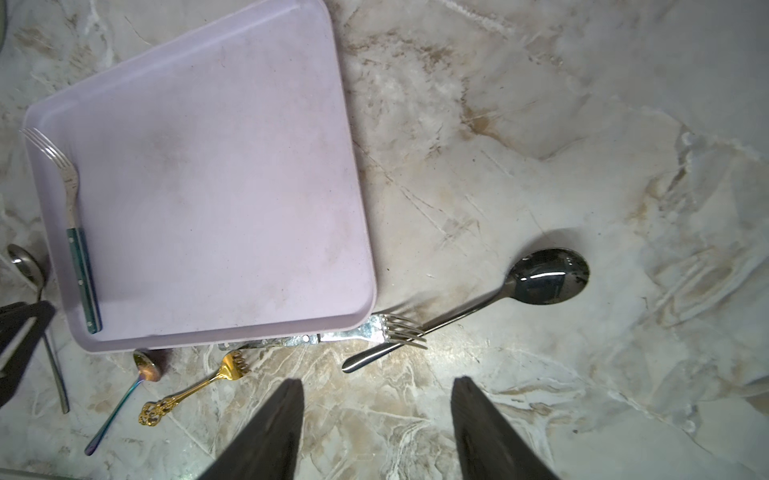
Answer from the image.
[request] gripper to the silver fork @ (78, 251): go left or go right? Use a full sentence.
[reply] For alignment with the silver fork @ (78, 251), the direction of travel is left.
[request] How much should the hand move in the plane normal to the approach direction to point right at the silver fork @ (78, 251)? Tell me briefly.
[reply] Move 34.2 cm to the left and 6.0 cm down.
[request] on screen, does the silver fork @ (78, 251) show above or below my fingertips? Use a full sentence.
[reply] In the image, the silver fork @ (78, 251) is above the fingertips.
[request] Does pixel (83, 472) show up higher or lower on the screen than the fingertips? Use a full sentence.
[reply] In the picture, pixel (83, 472) appears lower than the fingertips.
